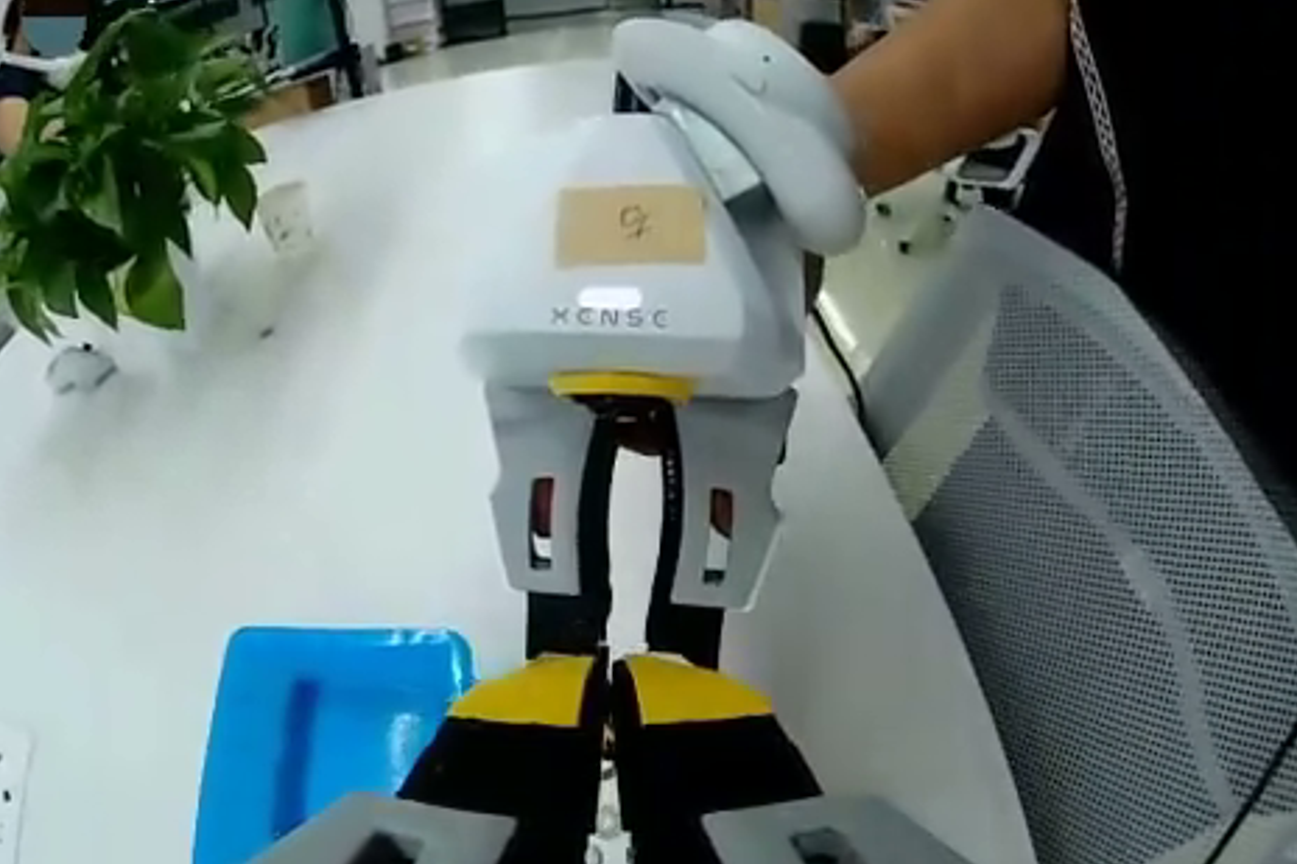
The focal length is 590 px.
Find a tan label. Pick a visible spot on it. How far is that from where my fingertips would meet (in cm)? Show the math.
Where the fingertips would meet: at (618, 668), depth: about 11.6 cm
Tan label: at (644, 222), depth: about 9.6 cm
Ahead = object depth - fingertip depth = 9.6 - 11.6 = -2.0 cm
Right of the fingertips: about 0.4 cm
Down from the fingertips: about -8.7 cm
Total distance = sqrt(ahead^2 + right^2 + down^2) = sqrt((-2.0)^2 + 0.4^2 + (-8.7)^2) = 8.9 cm
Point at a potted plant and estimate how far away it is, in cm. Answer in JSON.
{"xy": [141, 135], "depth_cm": 33.3}
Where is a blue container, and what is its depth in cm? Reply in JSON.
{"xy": [322, 711], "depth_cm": 24.1}
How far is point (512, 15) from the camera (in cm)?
540.9
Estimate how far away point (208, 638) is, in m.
0.271
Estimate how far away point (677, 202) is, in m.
0.096
